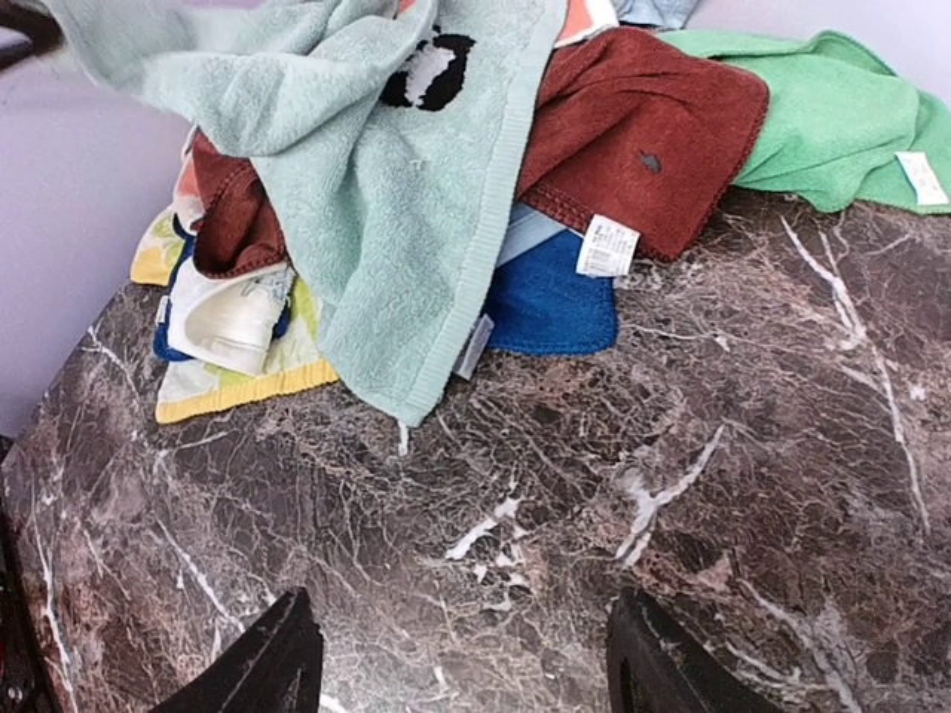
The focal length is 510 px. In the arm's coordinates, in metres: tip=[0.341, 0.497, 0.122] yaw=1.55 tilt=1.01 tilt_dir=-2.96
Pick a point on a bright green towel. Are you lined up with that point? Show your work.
Bright green towel: pixel (832, 121)
Where the gripper would land if lowered straight down: (549, 619)
Offset right in the image ≈ 0.191 m
Offset up in the image ≈ 0.213 m
Image right, in the arm's axes = (cos(yaw), sin(yaw)) = (cos(1.55), sin(1.55)) = (0.021, 1.000)
Image up, in the arm's axes = (-sin(yaw), cos(yaw)) = (-1.000, 0.021)
Move = offset right * image right + offset up * image up = 0.191 * (0.021, 1.000) + 0.213 * (-1.000, 0.021) = (-0.209, 0.195) m
Goal = tip + move = (0.341, 0.497) + (-0.209, 0.195) = (0.132, 0.692) m
Distance to move = sqrt((-0.209)^2 + 0.195^2) = 0.286 m
Lined up (within 0.02 m)? 0.286 >= 0.02, so no
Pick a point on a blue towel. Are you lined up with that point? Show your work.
Blue towel: pixel (550, 305)
Where the gripper would land if lowered straight down: (549, 619)
Offset right in the image ≈ 0.013 m
Offset up in the image ≈ 0.138 m
Image right, in the arm's axes = (cos(yaw), sin(yaw)) = (cos(1.55), sin(1.55)) = (0.021, 1.000)
Image up, in the arm's axes = (-sin(yaw), cos(yaw)) = (-1.000, 0.021)
Move = offset right * image right + offset up * image up = 0.013 * (0.021, 1.000) + 0.138 * (-1.000, 0.021) = (-0.138, 0.016) m
Goal = tip + move = (0.341, 0.497) + (-0.138, 0.016) = (0.203, 0.513) m
Distance to move = sqrt((-0.138)^2 + 0.016^2) = 0.139 m
Lined up (within 0.02 m)? 0.139 >= 0.02, so no
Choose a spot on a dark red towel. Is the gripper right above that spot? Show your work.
Dark red towel: pixel (639, 125)
Where the gripper would land if lowered straight down: (549, 619)
Offset right in the image ≈ 0.074 m
Offset up in the image ≈ 0.203 m
Image right, in the arm's axes = (cos(yaw), sin(yaw)) = (cos(1.55), sin(1.55)) = (0.021, 1.000)
Image up, in the arm's axes = (-sin(yaw), cos(yaw)) = (-1.000, 0.021)
Move = offset right * image right + offset up * image up = 0.074 * (0.021, 1.000) + 0.203 * (-1.000, 0.021) = (-0.201, 0.078) m
Goal = tip + move = (0.341, 0.497) + (-0.201, 0.078) = (0.140, 0.575) m
Distance to move = sqrt((-0.201)^2 + 0.078^2) = 0.216 m
Lined up (within 0.02 m)? 0.216 >= 0.02, so no
